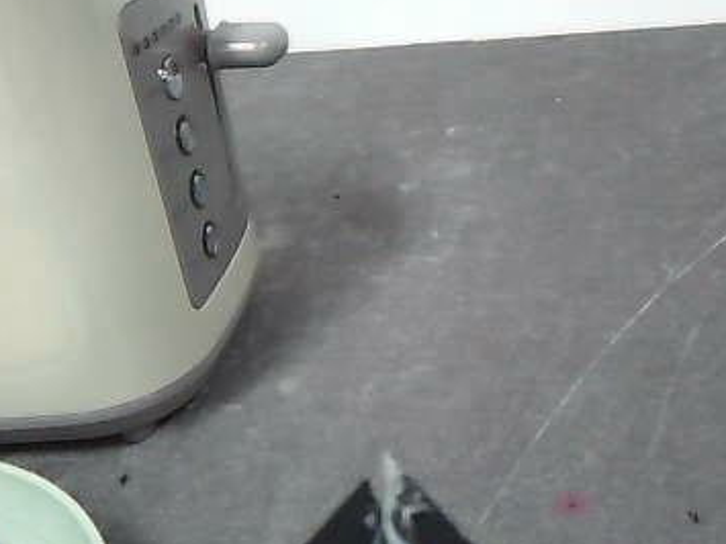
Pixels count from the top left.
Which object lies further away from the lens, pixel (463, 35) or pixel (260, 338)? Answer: pixel (463, 35)
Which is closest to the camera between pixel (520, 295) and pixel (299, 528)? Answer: pixel (299, 528)
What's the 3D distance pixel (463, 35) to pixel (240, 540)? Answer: 532 millimeters
